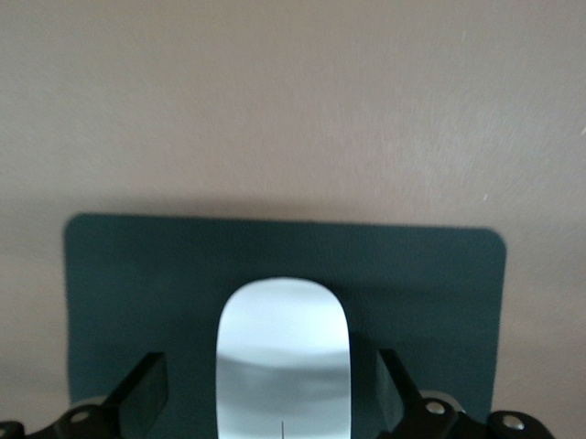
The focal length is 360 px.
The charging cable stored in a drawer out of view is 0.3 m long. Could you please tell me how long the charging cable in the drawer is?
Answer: It is 0.3 m long.
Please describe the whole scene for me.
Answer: A white computer mouse rests on a dark, greenish mouse pad with rounded corners, which lies on a plain beige surface. Two black gripper fingers with metal screws reach in from the bottom of the view, one on each side of the mouse.
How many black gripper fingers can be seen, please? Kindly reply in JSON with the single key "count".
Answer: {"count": 2}
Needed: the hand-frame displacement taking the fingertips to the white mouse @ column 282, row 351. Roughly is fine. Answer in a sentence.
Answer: You'd move 0 cm to the right, 1 cm up and 1 cm back.
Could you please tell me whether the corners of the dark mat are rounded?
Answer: Yes, they are rounded.
